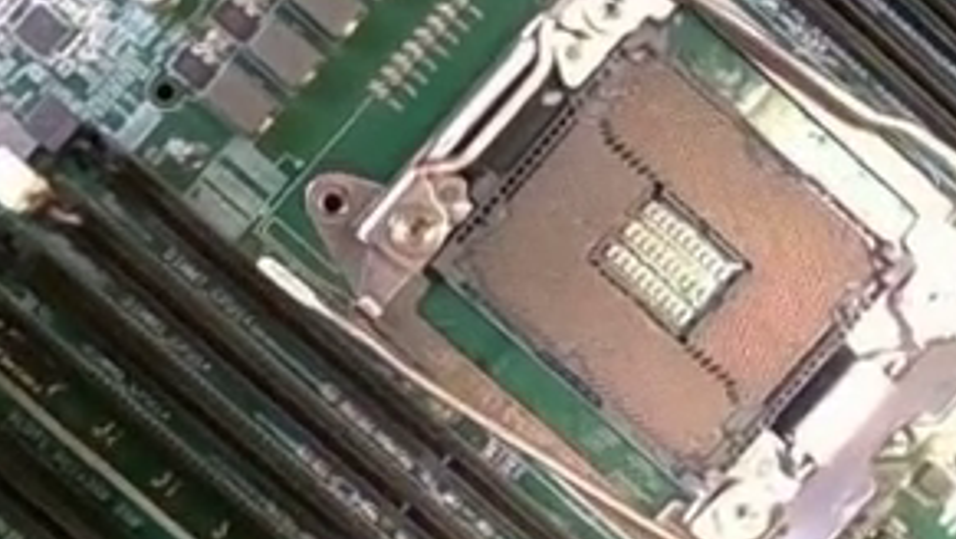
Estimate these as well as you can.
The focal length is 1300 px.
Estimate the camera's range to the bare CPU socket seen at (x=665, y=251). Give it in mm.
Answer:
208 mm
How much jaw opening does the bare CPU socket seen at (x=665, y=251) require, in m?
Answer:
0.057 m
